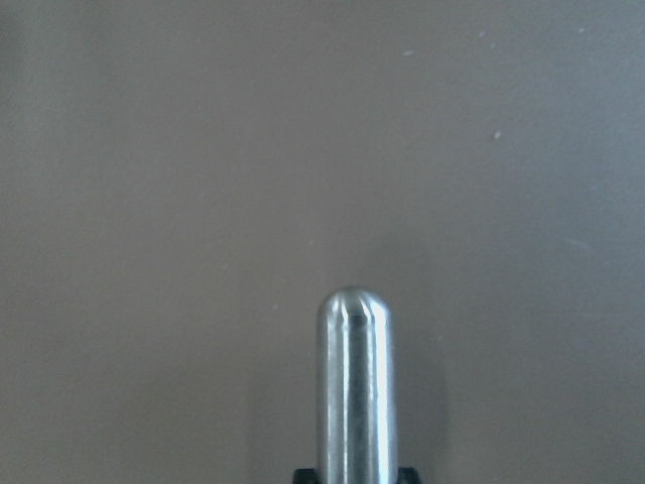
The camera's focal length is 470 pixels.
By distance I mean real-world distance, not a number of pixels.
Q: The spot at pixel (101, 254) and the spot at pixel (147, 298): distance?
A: about 2.3 cm
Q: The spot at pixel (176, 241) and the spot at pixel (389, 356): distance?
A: about 8.6 cm
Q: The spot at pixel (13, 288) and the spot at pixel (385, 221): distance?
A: about 13.5 cm
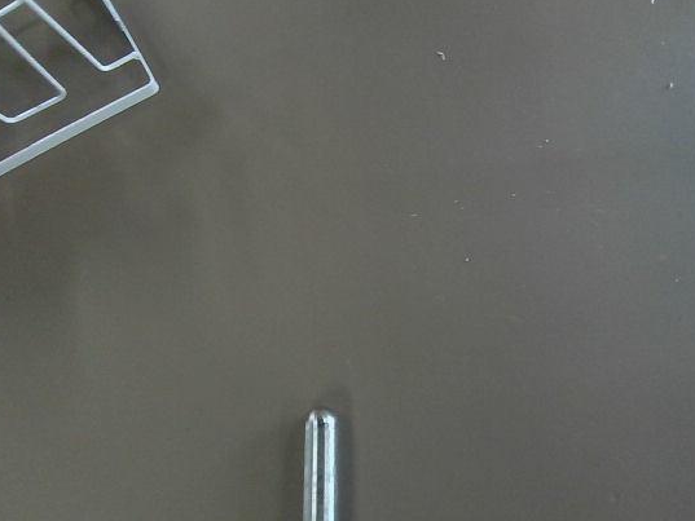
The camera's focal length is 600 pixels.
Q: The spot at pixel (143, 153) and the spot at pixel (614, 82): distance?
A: about 35.2 cm
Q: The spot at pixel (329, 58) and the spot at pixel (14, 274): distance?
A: about 26.6 cm
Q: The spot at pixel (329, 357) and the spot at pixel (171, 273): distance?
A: about 12.3 cm
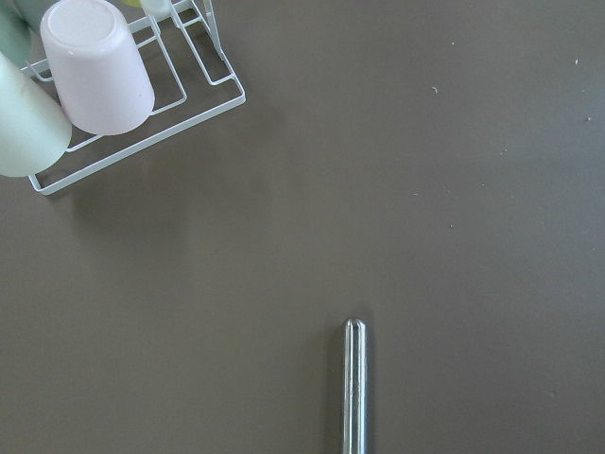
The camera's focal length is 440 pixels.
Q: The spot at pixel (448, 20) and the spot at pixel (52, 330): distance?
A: about 53.4 cm
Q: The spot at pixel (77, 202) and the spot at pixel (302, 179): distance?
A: about 22.6 cm
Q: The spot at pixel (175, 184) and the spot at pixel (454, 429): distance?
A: about 36.0 cm
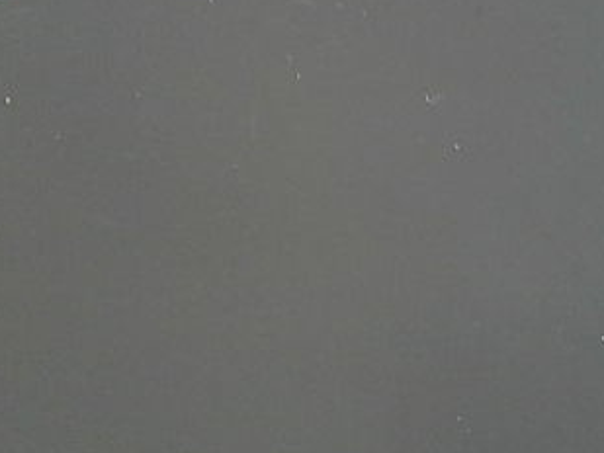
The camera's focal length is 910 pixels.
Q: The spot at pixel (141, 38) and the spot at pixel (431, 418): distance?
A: about 16.8 cm
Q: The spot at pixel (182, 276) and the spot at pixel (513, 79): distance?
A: about 13.6 cm
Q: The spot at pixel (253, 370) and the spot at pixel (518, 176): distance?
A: about 11.6 cm
